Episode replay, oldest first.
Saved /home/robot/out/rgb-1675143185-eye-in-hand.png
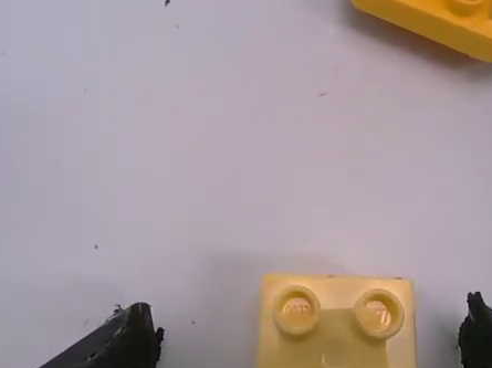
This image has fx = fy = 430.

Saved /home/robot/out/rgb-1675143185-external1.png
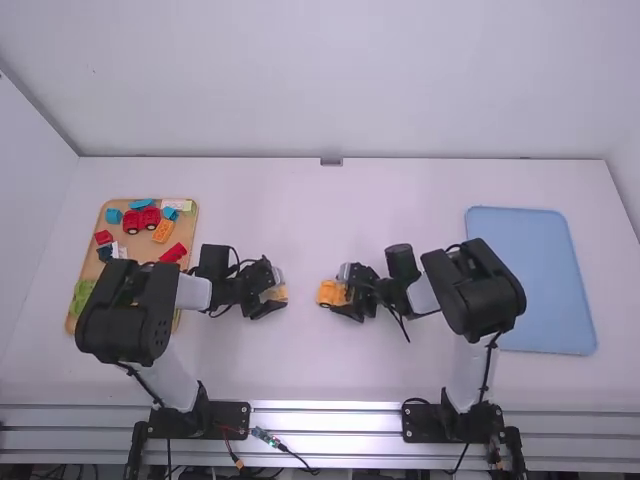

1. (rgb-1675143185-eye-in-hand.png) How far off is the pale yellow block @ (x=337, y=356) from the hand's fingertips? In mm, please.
The fingertips are 12 mm from the pale yellow block @ (x=337, y=356).
